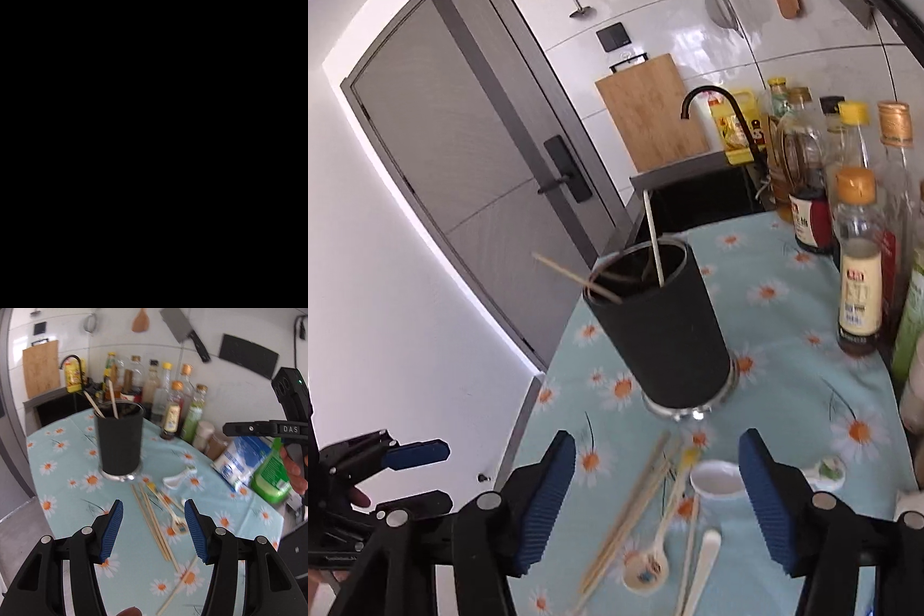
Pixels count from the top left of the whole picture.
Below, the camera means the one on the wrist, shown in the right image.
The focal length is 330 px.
Input: How far away from the viewer does the short ceramic spoon seen at <715, 482> sit?
Output: 28.3 centimetres.
Input: From the image, estimate how long the black utensil holder seen at <664, 330> really is.
Output: 19.0 centimetres.
Input: In this picture, how far from the camera is the patterned spoon seen at <651, 564>?
Output: 26.2 centimetres.
Input: Jaw opening for the black utensil holder seen at <664, 330>?
Output: 10.0 centimetres.
